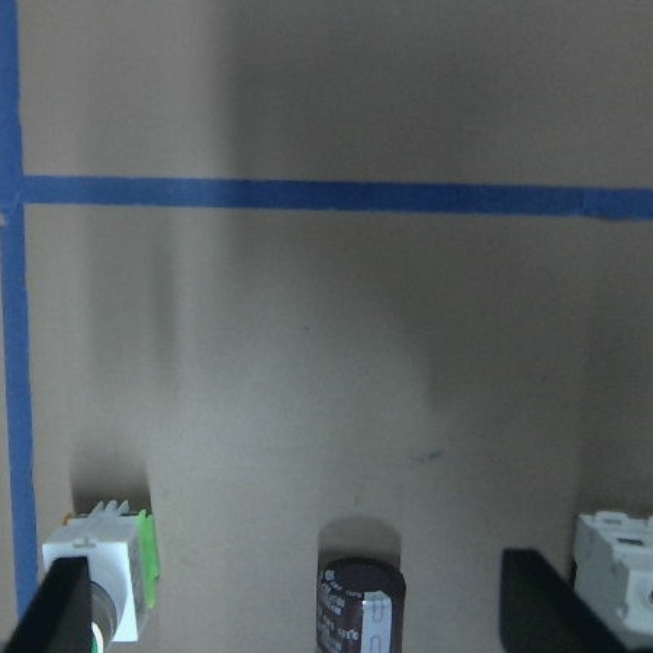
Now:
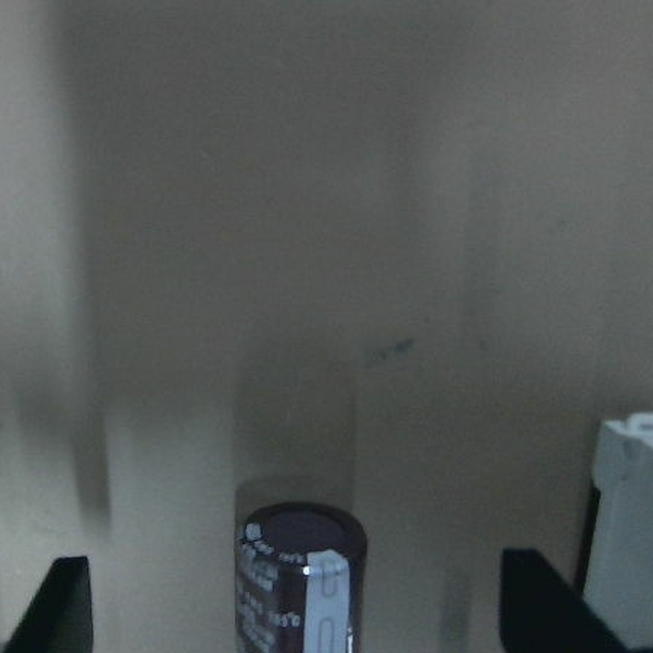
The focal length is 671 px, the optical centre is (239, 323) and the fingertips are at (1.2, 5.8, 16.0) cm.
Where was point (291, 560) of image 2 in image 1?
[354, 595]
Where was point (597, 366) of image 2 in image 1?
[573, 476]
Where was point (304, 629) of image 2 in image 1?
[360, 641]
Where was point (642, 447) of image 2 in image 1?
[597, 536]
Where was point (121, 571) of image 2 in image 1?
[239, 596]
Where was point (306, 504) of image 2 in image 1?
[366, 558]
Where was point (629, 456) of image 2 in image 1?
[591, 541]
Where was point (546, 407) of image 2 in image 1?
[537, 502]
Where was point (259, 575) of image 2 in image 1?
[332, 604]
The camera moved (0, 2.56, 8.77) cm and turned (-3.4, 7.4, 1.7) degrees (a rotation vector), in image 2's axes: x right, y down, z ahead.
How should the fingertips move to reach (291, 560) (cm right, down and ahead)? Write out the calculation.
In image 1: (354, 595)
Lens distortion: small
With the camera's turn undone = (354, 595) rotated by (3.4, -7.4, -1.7) degrees = (272, 544)
Shift in x = 272 - 291 = -19 px
Pixels from centre = 272 - 239 = 33 px
Depth = (focal length * move right - pixels from centre * move ahead) / shift = (671 * 0 - 33 * 8.77) / (-19) = (0 - 289.41) / (-19) = -289.41 / (-19) = 15.2 cm
Right of the camera = (x - centre x) * depth / focal length = (291 - 239) * 15.2 / 671 = 1.2 cm
Down from the camera = (y - centre y) * depth / focal length = (560 - 323) * 15.2 / 671 = 5.4 cm
From the fingertips = (right, down, depth) - fingertips = (1.2, 5.4, 15.2) - (1.2, 5.8, 16.0) = (0.0, -0.4, -0.8) cm
If I closed now, would that point be between the fingertips? yes
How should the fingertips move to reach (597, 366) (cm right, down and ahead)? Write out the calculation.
In image 1: (573, 476)
Lens distortion: small
With the camera's turn undone = (573, 476) rotated by (3.4, -7.4, -1.7) degrees = (471, 420)
Shift in x = 471 - 597 = -126 px
Pixels from centre = 471 - 239 = 232 px
Depth = (focal length * move right - pixels from centre * move ahead) / shift = (671 * 0 - 232 * 8.77) / (-126) = (0 - 2034.64) / (-126) = -2034.64 / (-126) = 16.1 cm
Right of the camera = (x - centre x) * depth / focal length = (597 - 239) * 16.1 / 671 = 8.6 cm
Down from the camera = (y - centre y) * depth / focal length = (366 - 323) * 16.1 / 671 = 1.0 cm
From the fingertips = (right, down, depth) - fingertips = (8.6, 1.0, 16.1) - (1.2, 5.8, 16.0) = (7.4, -4.8, 0.1) cm
If I closed now, would that point be between the fingertips? no
